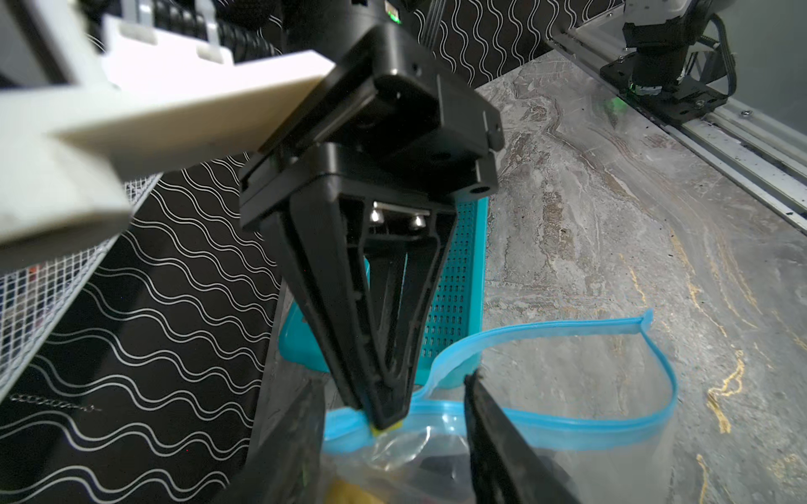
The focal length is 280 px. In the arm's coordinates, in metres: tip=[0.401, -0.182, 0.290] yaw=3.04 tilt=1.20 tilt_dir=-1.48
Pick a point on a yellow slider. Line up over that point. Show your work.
Yellow slider: pixel (378, 432)
Where the gripper would land: (395, 399)
Gap right in the picture ≈ -0.010 m
Gap up in the picture ≈ -0.007 m
Picture right, in the arm's axes = (cos(yaw), sin(yaw)) = (cos(3.04), sin(3.04)) = (-0.995, 0.101)
Picture up, in the arm's axes = (-sin(yaw), cos(yaw)) = (-0.101, -0.995)
Move = gap right × picture right + gap up × picture up = -0.010 × (-0.995, 0.101) + (-0.007) × (-0.101, -0.995) = (0.011, 0.006) m
Target = tip + move = (0.401, -0.182) + (0.011, 0.006) = (0.412, -0.176) m
Length of the move = √(0.011² + 0.006²) = 0.013 m
Already lined up (within 0.02 m)? 0.013 < 0.02, so yes
